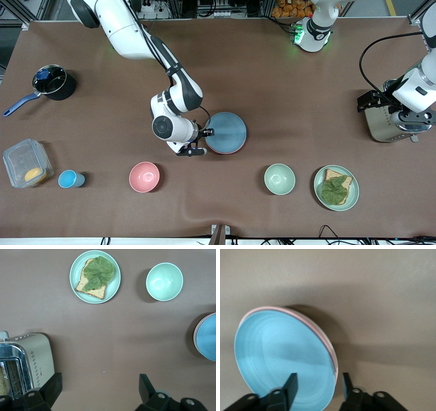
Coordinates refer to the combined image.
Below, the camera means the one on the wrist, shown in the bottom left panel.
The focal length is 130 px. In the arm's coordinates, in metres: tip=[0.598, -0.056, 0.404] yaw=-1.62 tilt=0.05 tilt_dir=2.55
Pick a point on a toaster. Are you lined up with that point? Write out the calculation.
Toaster: at (30, 360)
Where the gripper would land: (109, 333)
Error right in the picture ≈ -0.256 m
Error up in the picture ≈ -0.063 m
Picture right, in the arm's axes = (cos(yaw), sin(yaw)) = (cos(-1.62), sin(-1.62)) = (-0.049, -0.999)
Picture up, in the arm's axes = (-sin(yaw), cos(yaw)) = (0.999, -0.049)
Move = error right * picture right + error up * picture up = -0.256 * (-0.049, -0.999) + (-0.063) * (0.999, -0.049) = (-0.050, 0.259) m
Goal = tip + move = (0.598, -0.056) + (-0.050, 0.259) = (0.548, 0.203) m
Length of the move = sqrt((-0.050)^2 + 0.259^2) = 0.264 m
Lined up (within 0.02 m)? 0.264 >= 0.02, so no
